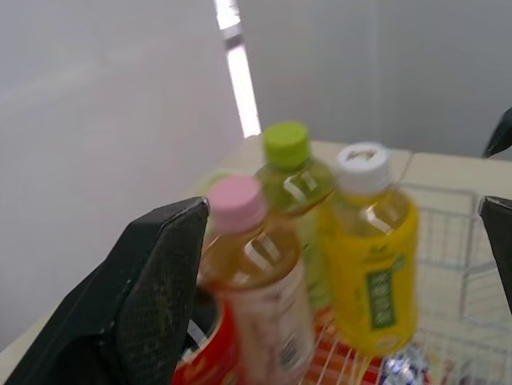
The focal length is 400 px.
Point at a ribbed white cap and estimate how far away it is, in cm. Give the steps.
Pixel: (362, 162)
Edge pixels: (337, 168), (390, 168)
Span in the image = 390 - 337 = 53 px
Real span ≈ 3.0 cm
Depth = focal length · real span / span in the image = 400 · 3.0 / 53 = 22.6 cm
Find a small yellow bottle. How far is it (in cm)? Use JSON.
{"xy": [368, 218], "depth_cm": 23.2}
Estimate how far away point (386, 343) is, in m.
0.27
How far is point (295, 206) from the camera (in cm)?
27.7
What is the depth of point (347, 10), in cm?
86.0
